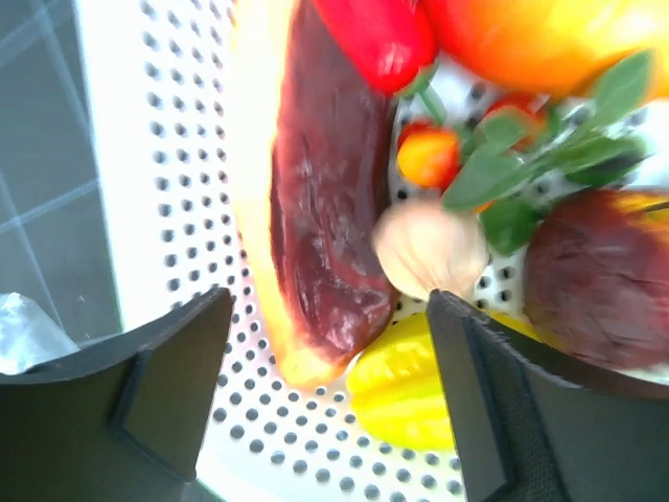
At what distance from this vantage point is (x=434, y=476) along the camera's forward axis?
18.5 centimetres

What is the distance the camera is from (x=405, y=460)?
190 millimetres

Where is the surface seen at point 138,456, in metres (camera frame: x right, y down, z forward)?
(-0.038, 0.040, 0.078)

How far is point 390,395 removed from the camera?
184 mm

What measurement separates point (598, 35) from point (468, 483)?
0.134 m

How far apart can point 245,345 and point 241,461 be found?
55 millimetres

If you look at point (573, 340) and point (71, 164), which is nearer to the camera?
point (573, 340)

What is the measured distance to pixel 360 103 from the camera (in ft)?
0.602

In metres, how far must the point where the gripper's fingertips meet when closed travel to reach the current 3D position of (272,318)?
0.076

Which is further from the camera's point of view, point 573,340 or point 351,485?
point 351,485

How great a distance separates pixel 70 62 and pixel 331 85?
196 millimetres

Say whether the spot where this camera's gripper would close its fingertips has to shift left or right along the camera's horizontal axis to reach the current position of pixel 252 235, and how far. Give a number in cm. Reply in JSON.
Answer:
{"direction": "left", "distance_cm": 4.0}

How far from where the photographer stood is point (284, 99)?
0.191 m

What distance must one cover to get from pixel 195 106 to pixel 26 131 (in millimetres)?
191

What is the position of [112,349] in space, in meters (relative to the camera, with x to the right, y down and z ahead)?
(-0.047, 0.021, 0.085)

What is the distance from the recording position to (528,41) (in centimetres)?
13.1

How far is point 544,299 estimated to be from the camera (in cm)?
14.9

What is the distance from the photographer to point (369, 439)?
20.0cm

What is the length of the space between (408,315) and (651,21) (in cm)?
14.3

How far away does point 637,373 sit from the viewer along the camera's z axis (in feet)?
0.440

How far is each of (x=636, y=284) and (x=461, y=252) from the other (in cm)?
5.9

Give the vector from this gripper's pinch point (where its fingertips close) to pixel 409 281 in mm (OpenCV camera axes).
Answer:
(34, -4, 27)

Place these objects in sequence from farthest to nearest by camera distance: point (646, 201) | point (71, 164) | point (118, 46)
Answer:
point (71, 164) > point (118, 46) > point (646, 201)

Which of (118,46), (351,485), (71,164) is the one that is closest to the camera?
(118,46)

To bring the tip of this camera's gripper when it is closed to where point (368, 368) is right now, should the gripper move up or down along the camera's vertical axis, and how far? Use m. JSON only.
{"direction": "down", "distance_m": 0.038}

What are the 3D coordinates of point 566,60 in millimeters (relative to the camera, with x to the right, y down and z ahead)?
(74, -61, 130)

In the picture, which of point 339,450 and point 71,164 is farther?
point 71,164
